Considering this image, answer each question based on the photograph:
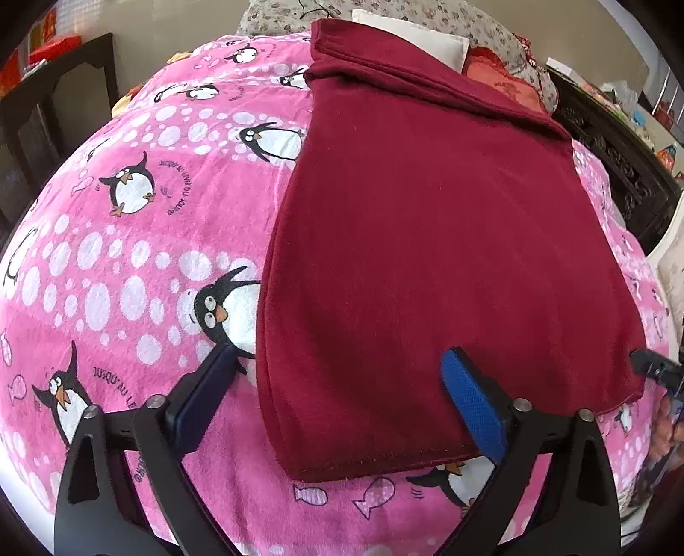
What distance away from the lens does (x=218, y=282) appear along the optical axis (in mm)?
120

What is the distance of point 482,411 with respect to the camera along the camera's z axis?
0.233 ft

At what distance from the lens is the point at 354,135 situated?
186mm

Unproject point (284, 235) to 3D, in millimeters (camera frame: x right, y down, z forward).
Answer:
(-28, -22, 131)

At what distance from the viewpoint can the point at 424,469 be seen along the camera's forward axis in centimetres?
9.1

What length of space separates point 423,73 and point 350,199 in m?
0.220

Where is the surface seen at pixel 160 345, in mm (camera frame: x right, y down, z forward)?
(-81, 30, 98)

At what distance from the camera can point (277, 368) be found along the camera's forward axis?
0.096m

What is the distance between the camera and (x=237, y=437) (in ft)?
0.288

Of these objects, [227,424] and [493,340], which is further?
[493,340]

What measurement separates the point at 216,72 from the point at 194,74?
42 millimetres

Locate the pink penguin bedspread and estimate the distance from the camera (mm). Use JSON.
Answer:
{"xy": [119, 256], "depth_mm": 106}

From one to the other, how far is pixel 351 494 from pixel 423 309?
0.308 ft

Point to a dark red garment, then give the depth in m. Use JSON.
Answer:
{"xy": [427, 239], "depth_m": 0.148}

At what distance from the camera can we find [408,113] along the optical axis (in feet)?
0.714

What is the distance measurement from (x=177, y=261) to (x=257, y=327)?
0.188 feet

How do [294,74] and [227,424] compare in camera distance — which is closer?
[227,424]

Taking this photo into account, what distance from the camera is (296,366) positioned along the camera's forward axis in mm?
99

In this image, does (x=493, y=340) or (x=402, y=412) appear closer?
(x=402, y=412)
